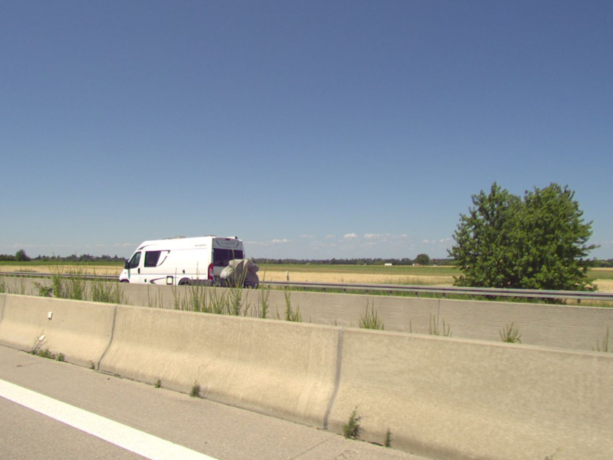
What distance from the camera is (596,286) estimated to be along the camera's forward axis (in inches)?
921

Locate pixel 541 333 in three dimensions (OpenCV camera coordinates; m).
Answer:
(2.51, 1.08, 5.35)

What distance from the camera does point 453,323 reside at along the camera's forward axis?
19.4 ft

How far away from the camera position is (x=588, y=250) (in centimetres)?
2523

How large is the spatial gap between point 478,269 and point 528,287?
258 cm

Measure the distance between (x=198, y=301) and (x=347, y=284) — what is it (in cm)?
1803

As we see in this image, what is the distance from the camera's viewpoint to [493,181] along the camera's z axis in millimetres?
25999

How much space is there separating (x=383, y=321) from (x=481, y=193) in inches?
856

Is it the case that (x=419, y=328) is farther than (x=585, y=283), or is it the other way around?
(x=585, y=283)

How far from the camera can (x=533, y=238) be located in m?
24.8

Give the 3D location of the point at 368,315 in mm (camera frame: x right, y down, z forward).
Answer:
(766, 1051, 6100)

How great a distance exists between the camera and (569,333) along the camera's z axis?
5243 mm

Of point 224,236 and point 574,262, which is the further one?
point 574,262

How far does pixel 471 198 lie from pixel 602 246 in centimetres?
636

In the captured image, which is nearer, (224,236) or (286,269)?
(286,269)

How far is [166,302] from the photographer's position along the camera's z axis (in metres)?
8.67

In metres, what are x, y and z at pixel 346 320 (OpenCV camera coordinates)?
(0.54, 1.22, 6.71)

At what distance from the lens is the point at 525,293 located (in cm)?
2117

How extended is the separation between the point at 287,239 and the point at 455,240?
13.0 meters

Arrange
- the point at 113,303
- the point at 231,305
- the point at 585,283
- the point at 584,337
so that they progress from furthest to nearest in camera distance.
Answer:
the point at 585,283 → the point at 113,303 → the point at 231,305 → the point at 584,337

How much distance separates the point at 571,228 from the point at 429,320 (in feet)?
70.6

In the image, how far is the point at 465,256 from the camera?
2650 cm

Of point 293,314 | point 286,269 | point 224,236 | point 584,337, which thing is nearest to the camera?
point 584,337
